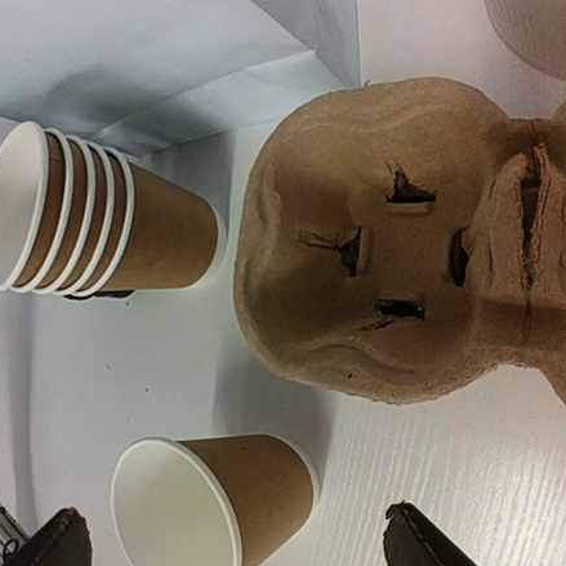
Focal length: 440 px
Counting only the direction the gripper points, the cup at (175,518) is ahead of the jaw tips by 8 cm.
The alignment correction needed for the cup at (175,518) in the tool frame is 3 cm left and 10 cm down.
